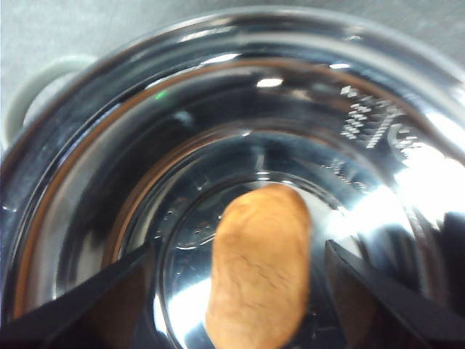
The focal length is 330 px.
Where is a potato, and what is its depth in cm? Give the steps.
Pixel: (260, 262)
Edges: (212, 262), (308, 272)
Size in the image = √((308 − 212)² + (272 − 262)²) = 97 px
Actual size ≈ 4.4 cm
Distance = focal length × actual size / size in the image = 330 × 4.4 / 97 = 15.0 cm
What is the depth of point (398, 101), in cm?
13.9
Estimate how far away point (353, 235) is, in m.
0.208
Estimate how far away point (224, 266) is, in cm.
14.9
